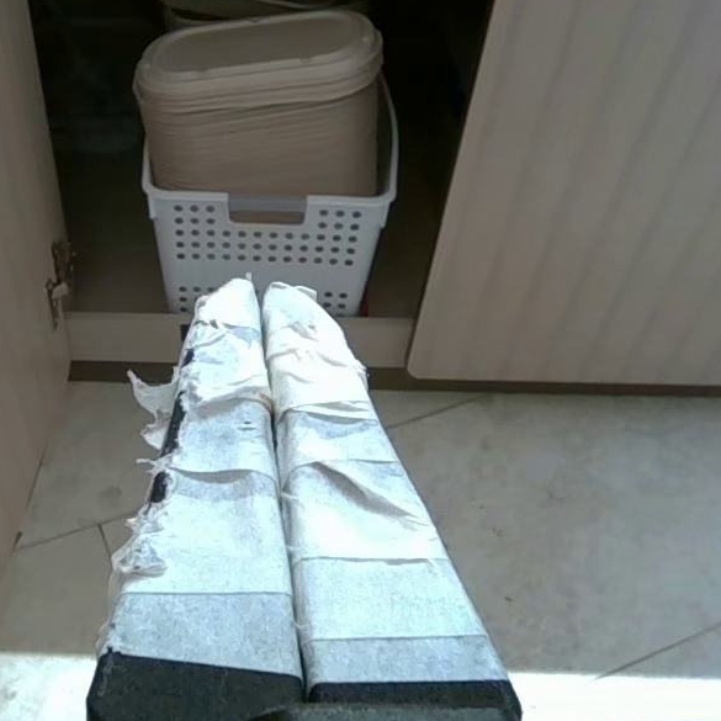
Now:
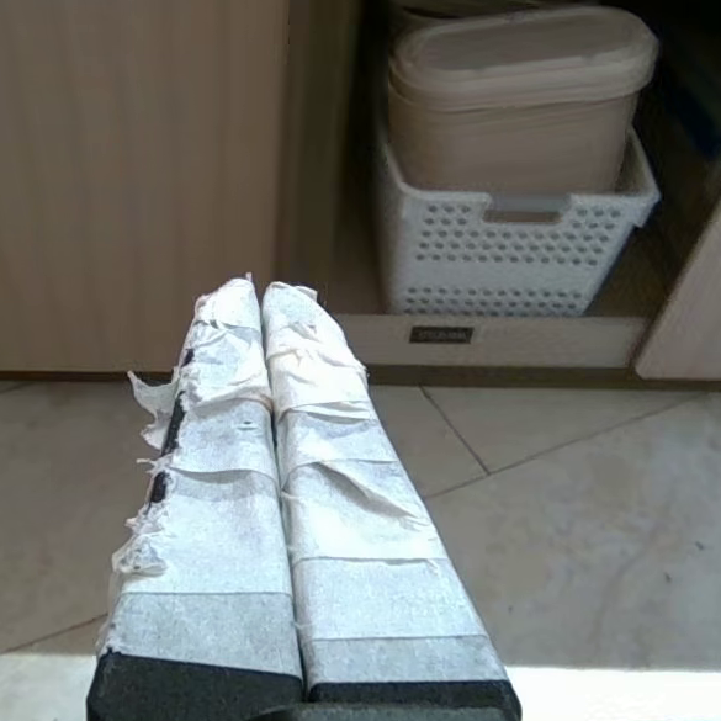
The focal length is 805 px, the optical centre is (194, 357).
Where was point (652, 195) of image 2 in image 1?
[390, 195]
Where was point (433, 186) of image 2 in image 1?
[176, 186]
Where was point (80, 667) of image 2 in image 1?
out of view
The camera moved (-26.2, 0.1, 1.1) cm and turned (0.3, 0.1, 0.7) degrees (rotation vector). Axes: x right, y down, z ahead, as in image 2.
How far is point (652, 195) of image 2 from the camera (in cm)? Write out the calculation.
Match in image 1: (390, 195)
Lens distortion: small
Corrected for the turn = (390, 195) rotated by (-0.3, -0.1, -0.7) degrees = (386, 197)
Parallax in x = 386 - 652 = -266 px
Pixels from centre = 386 - 194 = 192 px
Depth = (focal length × move right - pixels from centre × move ahead) / parallax = (805 × (-26.2) - 192 × 1.1) / (-266) = (-21091 - 211.2) / (-266) = -21302.2 / (-266) = 80.1 cm
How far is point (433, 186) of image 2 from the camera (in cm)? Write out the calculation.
Match in image 1: (176, 186)
Lens distortion: small
Corrected for the turn = (176, 186) rotated by (-0.3, -0.1, -0.7) degrees = (173, 191)
Parallax in x = 173 - 433 = -260 px
Pixels from centre = 173 - 194 = -21 px
Depth = (focal length × move right - pixels from centre × move ahead) / parallax = (805 × (-26.2) - (-21) × 1.1) / (-260) = (-21091 - (-23.1)) / (-260) = -21067.9 / (-260) = 81.0 cm
